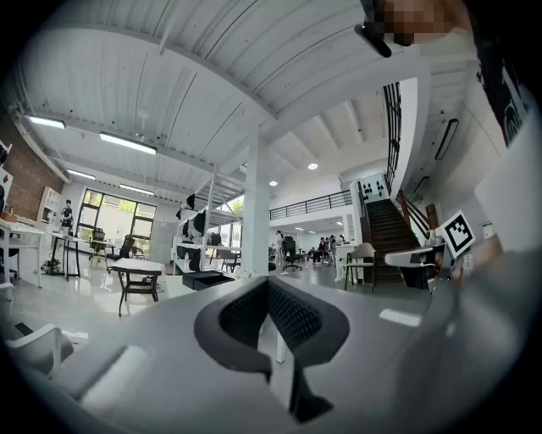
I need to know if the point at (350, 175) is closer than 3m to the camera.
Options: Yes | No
No
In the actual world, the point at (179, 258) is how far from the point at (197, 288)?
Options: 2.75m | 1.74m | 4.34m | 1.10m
2.75m
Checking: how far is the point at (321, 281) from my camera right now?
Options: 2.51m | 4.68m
2.51m
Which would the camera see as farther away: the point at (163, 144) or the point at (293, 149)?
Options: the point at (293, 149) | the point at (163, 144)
the point at (293, 149)
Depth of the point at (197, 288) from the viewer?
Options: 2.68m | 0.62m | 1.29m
0.62m
